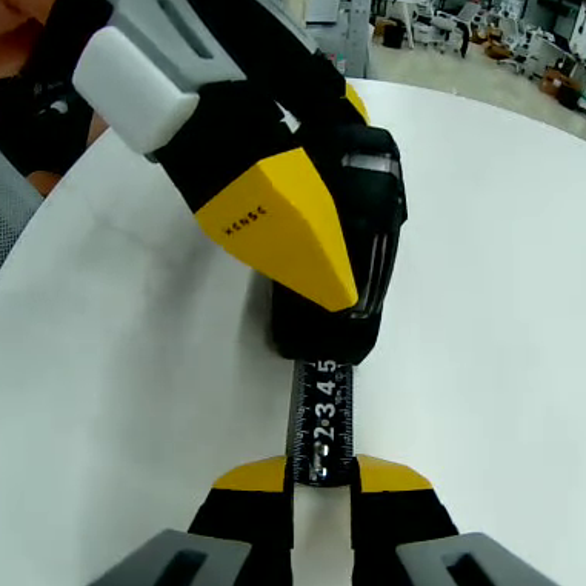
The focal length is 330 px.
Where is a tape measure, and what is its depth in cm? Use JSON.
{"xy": [319, 436], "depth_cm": 11.5}
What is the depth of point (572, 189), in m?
0.25
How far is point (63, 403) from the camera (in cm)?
12.5
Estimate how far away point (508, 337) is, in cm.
15.9
